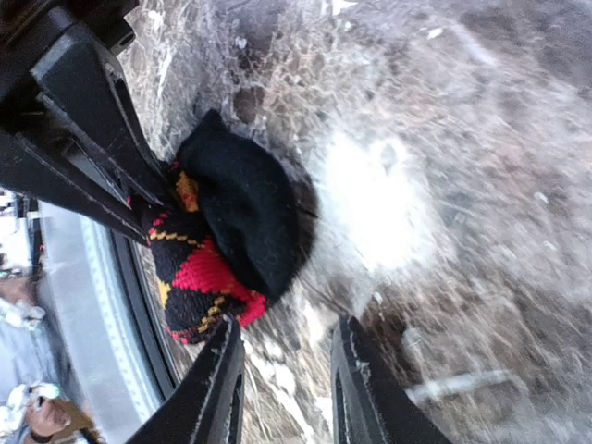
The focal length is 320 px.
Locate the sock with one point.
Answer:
(240, 222)

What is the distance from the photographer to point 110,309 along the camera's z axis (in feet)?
0.795

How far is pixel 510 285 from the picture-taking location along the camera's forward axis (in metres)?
0.065

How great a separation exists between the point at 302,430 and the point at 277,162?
109mm

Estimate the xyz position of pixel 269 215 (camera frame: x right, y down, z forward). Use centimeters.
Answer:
(-0.6, -0.3, 10.2)

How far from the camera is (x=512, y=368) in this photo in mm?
64

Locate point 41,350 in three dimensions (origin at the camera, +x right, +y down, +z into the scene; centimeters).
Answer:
(-72.4, 37.5, 68.9)

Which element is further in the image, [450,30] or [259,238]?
[259,238]

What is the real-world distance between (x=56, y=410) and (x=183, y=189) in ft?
3.260

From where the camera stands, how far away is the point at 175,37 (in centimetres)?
15.0

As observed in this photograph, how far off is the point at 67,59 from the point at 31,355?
102.0 centimetres

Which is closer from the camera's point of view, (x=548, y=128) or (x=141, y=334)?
(x=548, y=128)

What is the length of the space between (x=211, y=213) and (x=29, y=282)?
98.8 cm

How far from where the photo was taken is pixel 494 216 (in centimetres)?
6.7

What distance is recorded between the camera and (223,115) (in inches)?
4.98

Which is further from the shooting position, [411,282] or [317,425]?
[317,425]

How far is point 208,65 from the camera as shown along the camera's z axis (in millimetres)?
131

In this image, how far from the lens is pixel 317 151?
99 mm
